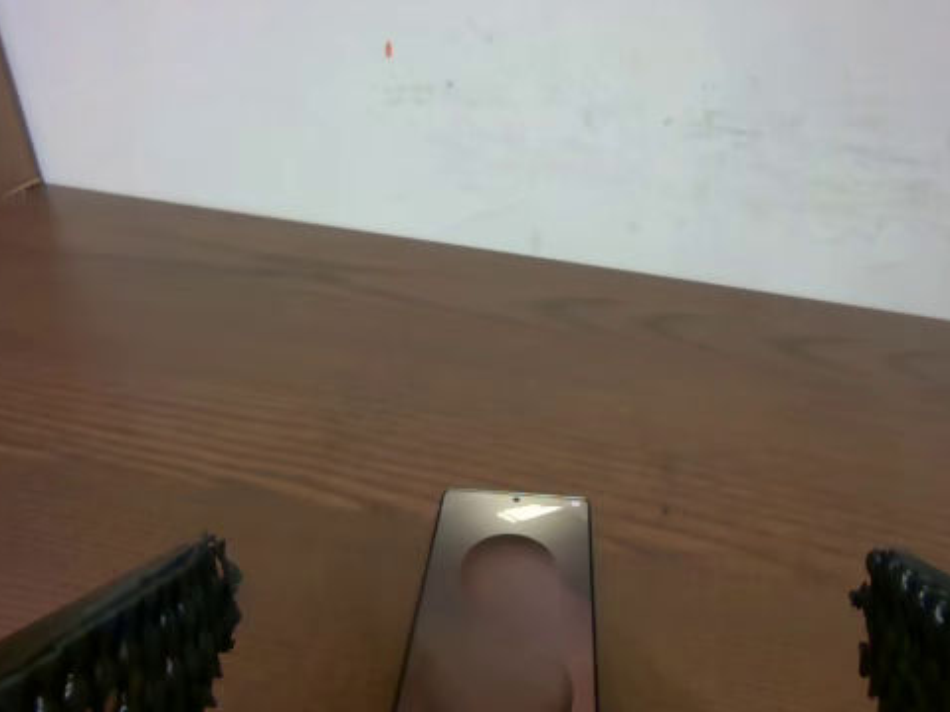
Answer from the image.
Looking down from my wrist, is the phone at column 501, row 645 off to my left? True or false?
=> True.
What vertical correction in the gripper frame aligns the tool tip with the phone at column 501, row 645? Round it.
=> Move 15 centimeters down.
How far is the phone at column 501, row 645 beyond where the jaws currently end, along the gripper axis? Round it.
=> About 12 centimeters along the axis.
